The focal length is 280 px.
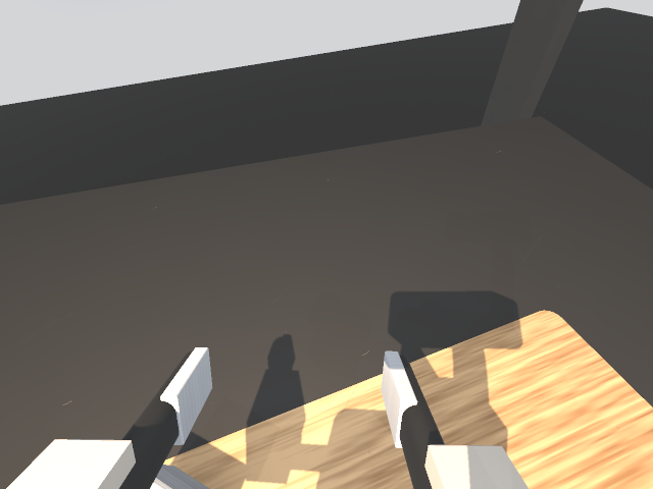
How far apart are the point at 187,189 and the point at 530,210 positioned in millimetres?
397

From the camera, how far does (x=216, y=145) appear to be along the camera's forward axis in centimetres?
234.9

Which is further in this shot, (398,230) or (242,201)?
(242,201)

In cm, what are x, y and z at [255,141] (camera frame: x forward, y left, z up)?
(232.4, 59.6, 87.0)

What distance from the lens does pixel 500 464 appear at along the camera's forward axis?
0.071 meters

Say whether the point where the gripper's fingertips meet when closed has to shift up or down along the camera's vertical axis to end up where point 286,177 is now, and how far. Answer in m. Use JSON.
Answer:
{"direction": "up", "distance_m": 0.142}

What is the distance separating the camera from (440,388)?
0.179 m

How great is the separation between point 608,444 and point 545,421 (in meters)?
0.030

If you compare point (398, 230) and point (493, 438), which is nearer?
point (493, 438)

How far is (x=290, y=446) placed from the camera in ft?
0.546

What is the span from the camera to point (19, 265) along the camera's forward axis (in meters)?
0.301

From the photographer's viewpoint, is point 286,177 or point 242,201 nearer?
point 242,201

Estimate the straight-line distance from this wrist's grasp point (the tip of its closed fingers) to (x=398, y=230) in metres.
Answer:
0.187

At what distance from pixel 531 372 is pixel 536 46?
1.143 metres

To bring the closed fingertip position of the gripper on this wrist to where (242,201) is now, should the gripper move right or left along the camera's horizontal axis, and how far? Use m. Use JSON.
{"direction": "left", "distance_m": 0.089}

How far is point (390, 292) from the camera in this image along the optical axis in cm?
23.0

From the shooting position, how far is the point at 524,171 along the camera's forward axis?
31.5 centimetres

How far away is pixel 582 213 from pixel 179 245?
0.405 m

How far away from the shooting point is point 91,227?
33.1 centimetres

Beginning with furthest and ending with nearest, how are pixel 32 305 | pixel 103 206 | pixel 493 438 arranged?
1. pixel 103 206
2. pixel 32 305
3. pixel 493 438

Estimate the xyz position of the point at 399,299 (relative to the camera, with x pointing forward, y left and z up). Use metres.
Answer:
(0.226, -0.060, -0.045)

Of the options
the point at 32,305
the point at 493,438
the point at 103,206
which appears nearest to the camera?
the point at 493,438

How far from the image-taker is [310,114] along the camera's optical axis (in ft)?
8.379

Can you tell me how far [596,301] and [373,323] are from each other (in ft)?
0.547

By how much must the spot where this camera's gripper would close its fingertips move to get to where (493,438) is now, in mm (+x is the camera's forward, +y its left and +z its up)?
(35, -109, -56)

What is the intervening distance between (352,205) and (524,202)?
0.176 m

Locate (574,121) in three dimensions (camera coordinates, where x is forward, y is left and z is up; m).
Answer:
(2.003, -1.799, 0.891)
